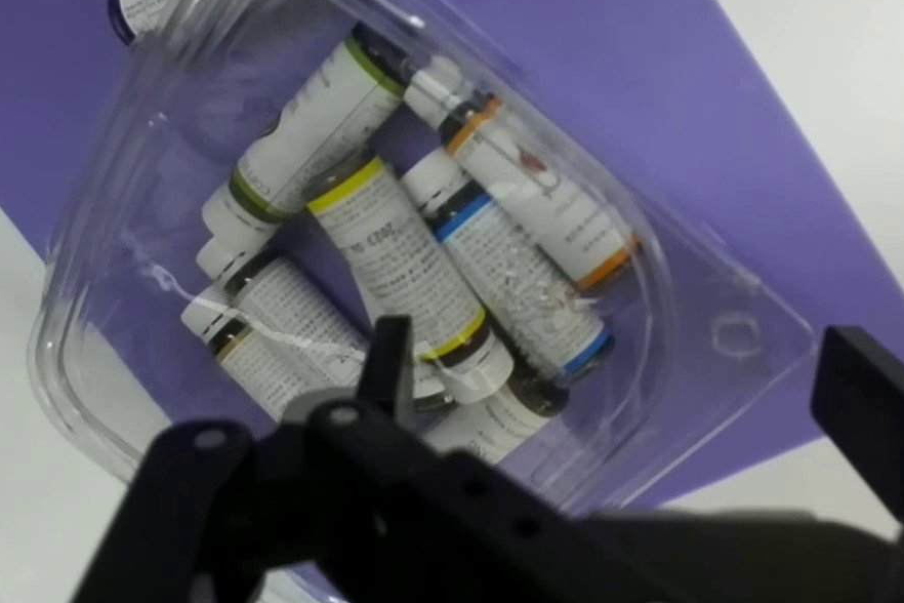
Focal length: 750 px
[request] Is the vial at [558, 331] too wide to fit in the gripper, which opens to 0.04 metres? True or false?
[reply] False
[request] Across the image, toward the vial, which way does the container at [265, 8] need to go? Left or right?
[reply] Right
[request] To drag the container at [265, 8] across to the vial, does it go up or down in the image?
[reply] Down
